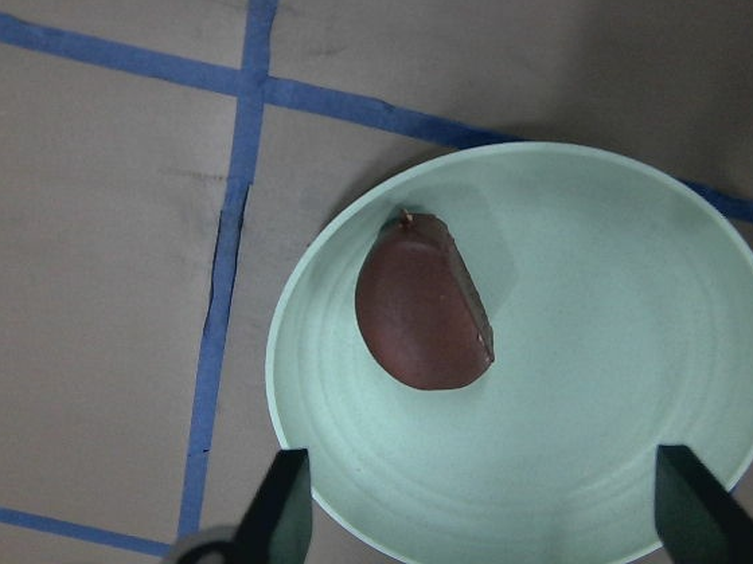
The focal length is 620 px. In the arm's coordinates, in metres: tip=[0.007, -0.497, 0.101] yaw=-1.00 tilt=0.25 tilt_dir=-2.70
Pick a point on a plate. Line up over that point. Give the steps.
Plate: pixel (629, 321)
Going straight down, the gripper lands at: (472, 343)
Error right in the picture ≈ 0.066 m
Error up in the picture ≈ -0.009 m (as if seen from straight overhead; perspective puts the point's pixel above the landing spot)
Picture right, in the arm's axes = (cos(yaw), sin(yaw)) = (cos(-1.00), sin(-1.00)) = (0.540, -0.841)
Picture up, in the arm's axes = (-sin(yaw), cos(yaw)) = (0.841, 0.540)
Move = error right * picture right + error up * picture up = 0.066 * (0.540, -0.841) + (-0.009) * (0.841, 0.540) = (0.028, -0.060) m
Goal = tip + move = (0.007, -0.497) + (0.028, -0.060) = (0.035, -0.557) m
Distance to move = sqrt(0.028^2 + (-0.060)^2) = 0.066 m
Lined up before the move (within 0.02 m)? 0.066 >= 0.02, so no
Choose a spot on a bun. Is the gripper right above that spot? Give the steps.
Bun: pixel (421, 318)
Going straight down, the gripper lands at: (472, 343)
Error right in the picture ≈ -0.019 m
Error up in the picture ≈ 0.010 m
Picture right, in the arm's axes = (cos(yaw), sin(yaw)) = (cos(-1.00), sin(-1.00)) = (0.540, -0.841)
Picture up, in the arm's axes = (-sin(yaw), cos(yaw)) = (0.841, 0.540)
Move = error right * picture right + error up * picture up = -0.019 * (0.540, -0.841) + 0.010 * (0.841, 0.540) = (-0.002, 0.021) m
Goal = tip + move = (0.007, -0.497) + (-0.002, 0.021) = (0.005, -0.476) m
Distance to move = sqrt((-0.002)^2 + 0.021^2) = 0.021 m
Lined up (within 0.02 m)? 0.021 >= 0.02, so no
